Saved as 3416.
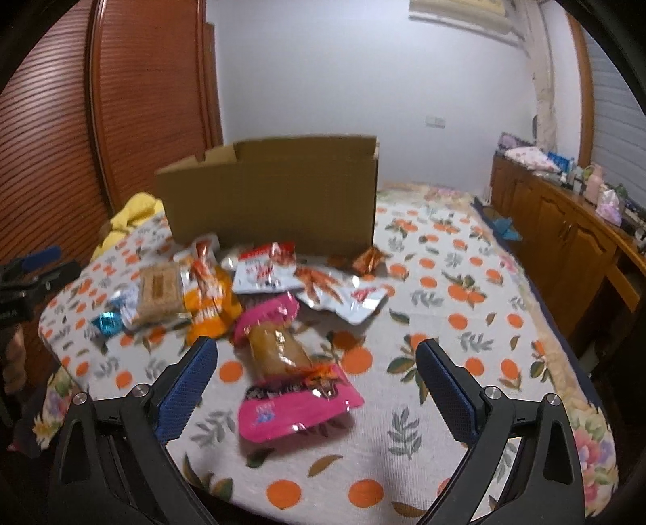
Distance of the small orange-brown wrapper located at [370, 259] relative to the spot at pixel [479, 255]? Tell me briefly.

Roughly 17.3 cm.

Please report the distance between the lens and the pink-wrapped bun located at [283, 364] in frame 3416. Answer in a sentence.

The pink-wrapped bun located at [283, 364] in frame 3416 sits about 15.4 cm away.

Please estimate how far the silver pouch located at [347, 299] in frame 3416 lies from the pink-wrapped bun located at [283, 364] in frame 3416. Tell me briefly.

Just about 8.7 cm.

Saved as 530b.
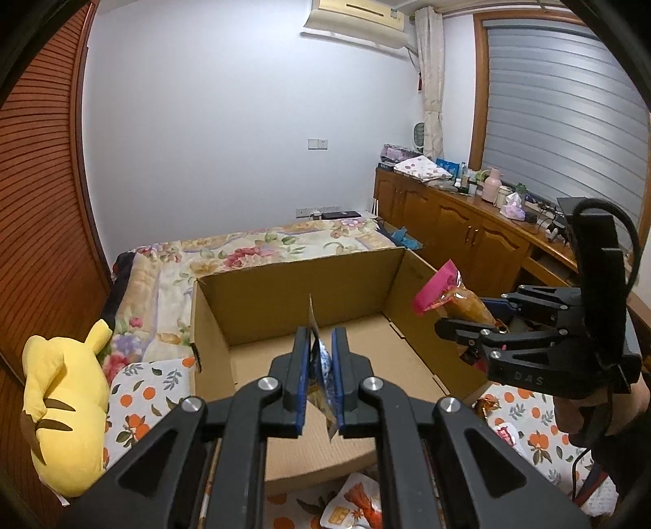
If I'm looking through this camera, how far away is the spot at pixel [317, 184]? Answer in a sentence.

I'd estimate 208.5 cm.

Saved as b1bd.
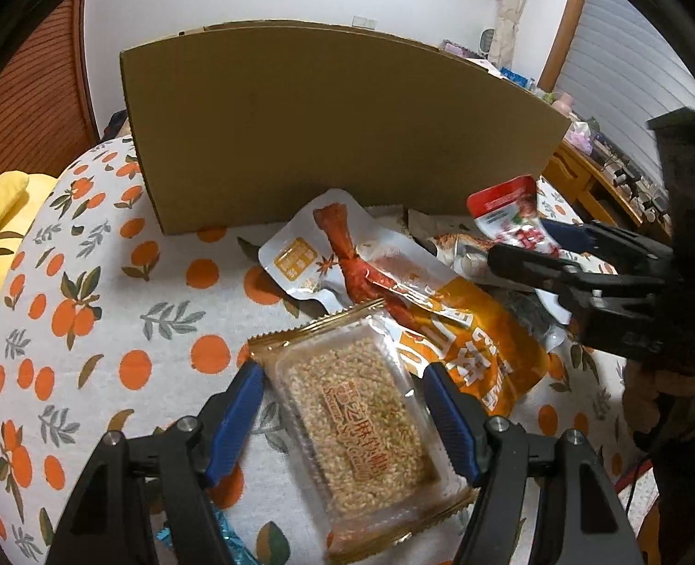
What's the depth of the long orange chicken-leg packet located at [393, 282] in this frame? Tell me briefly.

Roughly 14.3 cm from the viewpoint.

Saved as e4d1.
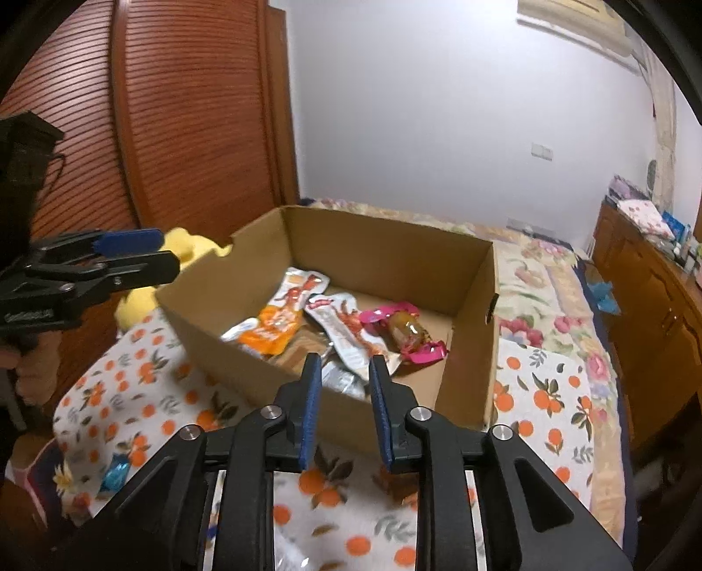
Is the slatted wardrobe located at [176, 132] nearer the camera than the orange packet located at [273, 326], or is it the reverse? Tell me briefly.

Should be the orange packet.

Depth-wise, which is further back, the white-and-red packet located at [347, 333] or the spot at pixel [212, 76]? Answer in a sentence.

It's the spot at pixel [212, 76].

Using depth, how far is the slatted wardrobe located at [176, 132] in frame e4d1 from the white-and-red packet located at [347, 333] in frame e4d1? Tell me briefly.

About 89.0 cm apart.

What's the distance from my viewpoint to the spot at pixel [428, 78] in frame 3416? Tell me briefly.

143.8 cm from the camera.

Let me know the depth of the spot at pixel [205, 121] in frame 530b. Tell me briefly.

About 145.1 cm.

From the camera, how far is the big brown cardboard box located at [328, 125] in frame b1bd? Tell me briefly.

13.2 cm from the camera.

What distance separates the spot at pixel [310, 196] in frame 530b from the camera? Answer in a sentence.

I'd estimate 212.4 cm.

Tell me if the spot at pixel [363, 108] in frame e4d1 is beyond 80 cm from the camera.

yes

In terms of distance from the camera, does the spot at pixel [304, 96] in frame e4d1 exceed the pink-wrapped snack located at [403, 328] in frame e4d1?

yes

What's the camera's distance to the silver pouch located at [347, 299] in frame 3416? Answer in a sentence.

It's roughly 21.7 cm from the lens.

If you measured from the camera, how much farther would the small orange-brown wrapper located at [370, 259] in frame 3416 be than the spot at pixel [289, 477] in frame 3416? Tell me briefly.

Approximately 16.1 cm.

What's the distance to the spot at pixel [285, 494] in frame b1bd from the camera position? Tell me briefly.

Around 9.1 cm.

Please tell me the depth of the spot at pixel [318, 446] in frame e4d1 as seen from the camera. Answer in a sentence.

The depth is 23.0 cm.

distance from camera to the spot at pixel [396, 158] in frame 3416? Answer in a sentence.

It's roughly 194.6 cm from the lens.

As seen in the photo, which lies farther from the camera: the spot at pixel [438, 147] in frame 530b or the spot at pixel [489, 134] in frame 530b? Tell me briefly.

the spot at pixel [438, 147] in frame 530b

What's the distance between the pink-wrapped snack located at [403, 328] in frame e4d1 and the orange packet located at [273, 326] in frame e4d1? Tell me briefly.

16.1 cm

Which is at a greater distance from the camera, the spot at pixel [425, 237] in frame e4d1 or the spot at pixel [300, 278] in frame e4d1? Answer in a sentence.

That's the spot at pixel [300, 278] in frame e4d1.

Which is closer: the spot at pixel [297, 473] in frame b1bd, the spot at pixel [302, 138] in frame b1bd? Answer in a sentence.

The spot at pixel [297, 473] in frame b1bd is closer to the camera.

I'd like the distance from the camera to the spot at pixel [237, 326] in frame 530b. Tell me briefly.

Around 33.1 cm.

